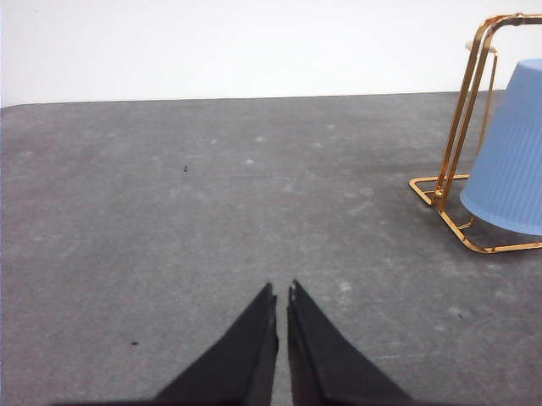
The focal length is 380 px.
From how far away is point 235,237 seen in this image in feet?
1.14

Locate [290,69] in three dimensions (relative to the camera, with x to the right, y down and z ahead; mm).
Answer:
(16, -236, 686)

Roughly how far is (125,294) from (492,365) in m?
0.25

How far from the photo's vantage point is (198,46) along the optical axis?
0.66 m

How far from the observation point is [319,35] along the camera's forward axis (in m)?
0.66

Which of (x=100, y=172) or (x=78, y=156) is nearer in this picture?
(x=100, y=172)

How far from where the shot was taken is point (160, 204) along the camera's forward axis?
39.3cm

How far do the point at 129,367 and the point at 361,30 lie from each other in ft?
2.04

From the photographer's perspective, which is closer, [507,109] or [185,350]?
[185,350]

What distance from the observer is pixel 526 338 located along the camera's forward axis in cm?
25.2

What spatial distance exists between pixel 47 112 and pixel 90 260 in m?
0.44

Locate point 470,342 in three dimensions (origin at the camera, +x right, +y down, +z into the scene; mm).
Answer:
(122, 91, 250)

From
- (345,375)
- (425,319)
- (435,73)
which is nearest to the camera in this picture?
(345,375)

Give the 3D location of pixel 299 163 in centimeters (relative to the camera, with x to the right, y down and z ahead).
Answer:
(2.1, -4.8, 47.5)

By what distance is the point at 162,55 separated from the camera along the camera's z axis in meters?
0.66

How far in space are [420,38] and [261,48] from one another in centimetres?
27.8

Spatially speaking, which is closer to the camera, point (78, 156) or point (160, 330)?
point (160, 330)

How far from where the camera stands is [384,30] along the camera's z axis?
662 mm

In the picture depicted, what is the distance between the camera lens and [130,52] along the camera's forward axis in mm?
651

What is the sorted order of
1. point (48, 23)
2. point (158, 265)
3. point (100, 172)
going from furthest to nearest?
point (48, 23)
point (100, 172)
point (158, 265)

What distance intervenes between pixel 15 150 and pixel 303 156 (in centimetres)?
37.8

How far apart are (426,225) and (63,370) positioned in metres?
0.31

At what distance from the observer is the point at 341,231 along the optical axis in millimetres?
355
